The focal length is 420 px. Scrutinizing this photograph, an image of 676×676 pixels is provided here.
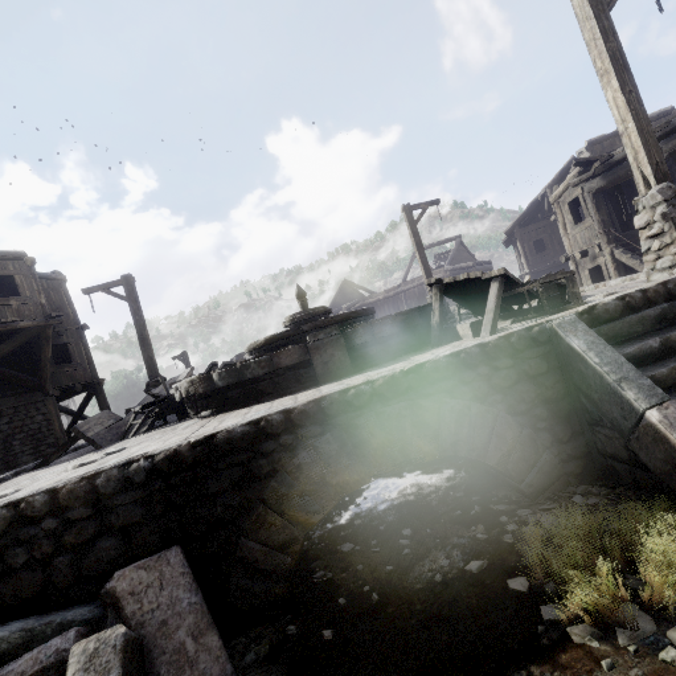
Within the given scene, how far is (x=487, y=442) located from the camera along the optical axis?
4.09 m

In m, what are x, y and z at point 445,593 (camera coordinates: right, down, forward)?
(0.83, 1.92, 3.31)

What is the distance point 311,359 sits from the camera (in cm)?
694

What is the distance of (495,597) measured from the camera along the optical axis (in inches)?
121

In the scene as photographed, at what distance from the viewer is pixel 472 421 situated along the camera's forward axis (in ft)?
13.4

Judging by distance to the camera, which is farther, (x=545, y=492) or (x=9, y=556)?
(x=545, y=492)

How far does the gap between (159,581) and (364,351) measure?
14.5 feet

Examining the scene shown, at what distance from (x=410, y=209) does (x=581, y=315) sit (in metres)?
12.1

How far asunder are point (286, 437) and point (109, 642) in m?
1.71

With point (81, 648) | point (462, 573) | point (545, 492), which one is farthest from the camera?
point (545, 492)

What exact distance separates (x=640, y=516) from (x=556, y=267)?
32451mm

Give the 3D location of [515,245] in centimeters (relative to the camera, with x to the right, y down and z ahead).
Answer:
(1340, -698, 3038)

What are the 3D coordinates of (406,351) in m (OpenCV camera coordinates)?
(1.26, 0.22, 7.52)

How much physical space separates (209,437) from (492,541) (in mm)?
2625

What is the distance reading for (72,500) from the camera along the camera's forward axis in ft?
12.3

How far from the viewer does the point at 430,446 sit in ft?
13.1

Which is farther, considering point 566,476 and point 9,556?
point 566,476

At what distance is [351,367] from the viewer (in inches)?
272

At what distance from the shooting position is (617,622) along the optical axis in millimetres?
2408

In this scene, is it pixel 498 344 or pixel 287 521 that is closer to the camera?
pixel 287 521

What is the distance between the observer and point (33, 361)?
773 inches

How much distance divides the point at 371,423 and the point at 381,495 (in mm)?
2133

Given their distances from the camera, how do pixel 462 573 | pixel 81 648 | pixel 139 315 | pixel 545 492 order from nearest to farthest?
pixel 81 648, pixel 462 573, pixel 545 492, pixel 139 315
